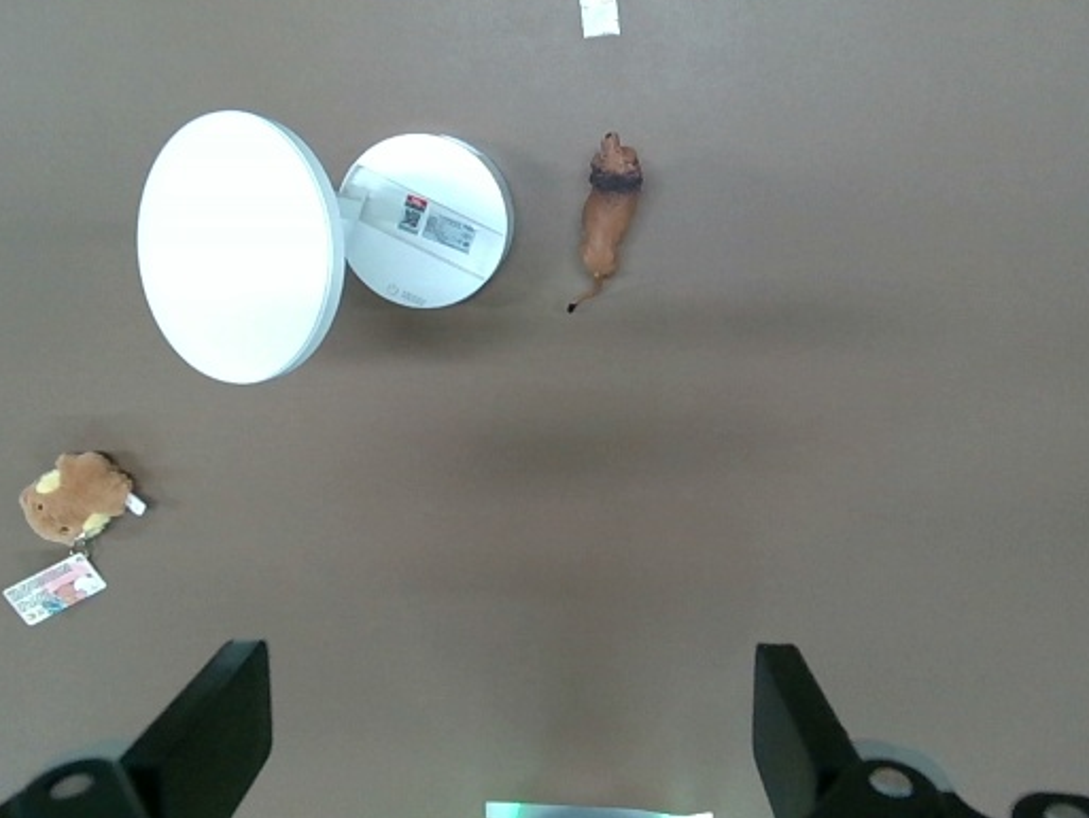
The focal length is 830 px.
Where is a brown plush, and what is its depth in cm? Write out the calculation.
Location: (81, 496)
Edges: (38, 533), (113, 463)
Apparent span = √((113 - 38)² + (533 - 463)²) = 103 px
Actual span ≈ 7.6 cm
Depth = focal length × actual span / apparent span = 830 × 7.6 / 103 = 61.2 cm
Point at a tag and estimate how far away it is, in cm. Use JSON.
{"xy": [58, 587], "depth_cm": 67.7}
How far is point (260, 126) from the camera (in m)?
0.34
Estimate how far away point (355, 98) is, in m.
0.57
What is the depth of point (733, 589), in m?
0.64
